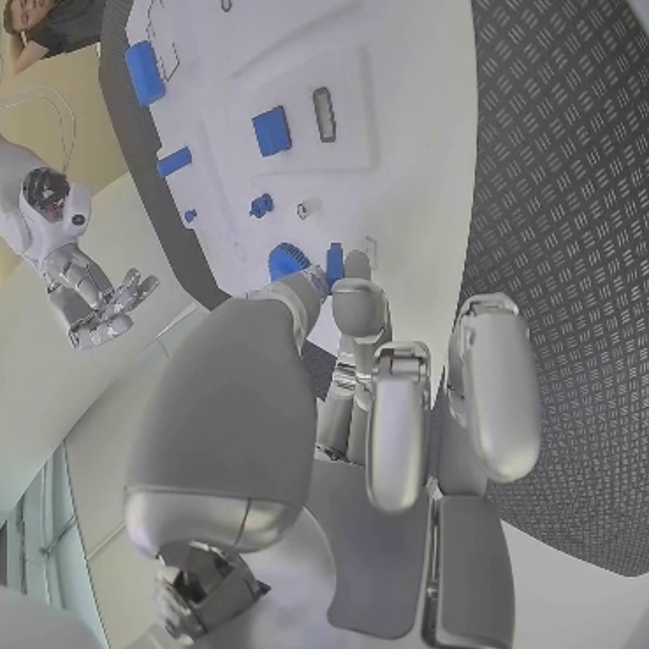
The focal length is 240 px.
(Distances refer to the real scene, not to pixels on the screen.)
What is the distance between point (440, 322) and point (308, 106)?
0.132 metres

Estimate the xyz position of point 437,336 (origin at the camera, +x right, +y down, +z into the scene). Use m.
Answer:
(0.077, 0.007, 0.152)

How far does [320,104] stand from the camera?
10.7cm

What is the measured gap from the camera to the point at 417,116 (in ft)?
0.293

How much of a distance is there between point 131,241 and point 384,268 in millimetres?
1556

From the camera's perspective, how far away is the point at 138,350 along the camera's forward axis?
126.5cm

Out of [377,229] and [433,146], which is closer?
[433,146]

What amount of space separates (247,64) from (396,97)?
10.0 centimetres

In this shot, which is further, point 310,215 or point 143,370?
point 143,370

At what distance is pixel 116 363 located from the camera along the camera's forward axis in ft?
3.735

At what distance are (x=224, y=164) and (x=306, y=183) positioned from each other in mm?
104

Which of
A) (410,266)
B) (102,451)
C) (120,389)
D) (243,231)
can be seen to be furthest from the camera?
(120,389)

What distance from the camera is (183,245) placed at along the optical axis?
1.415ft

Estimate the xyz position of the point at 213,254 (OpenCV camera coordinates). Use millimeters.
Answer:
(-175, -91, 345)

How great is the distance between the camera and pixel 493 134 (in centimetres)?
7.8

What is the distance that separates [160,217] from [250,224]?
0.389 metres

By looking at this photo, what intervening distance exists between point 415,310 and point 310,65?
134 millimetres

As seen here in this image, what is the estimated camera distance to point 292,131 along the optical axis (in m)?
0.127

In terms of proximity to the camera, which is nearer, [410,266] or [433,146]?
[433,146]

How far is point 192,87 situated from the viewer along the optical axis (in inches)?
6.23

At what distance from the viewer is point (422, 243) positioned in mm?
125

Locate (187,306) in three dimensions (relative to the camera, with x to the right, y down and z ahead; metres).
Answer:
(-0.980, -0.103, 1.519)

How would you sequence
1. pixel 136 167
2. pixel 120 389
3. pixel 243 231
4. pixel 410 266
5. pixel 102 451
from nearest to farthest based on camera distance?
pixel 410 266
pixel 243 231
pixel 136 167
pixel 102 451
pixel 120 389
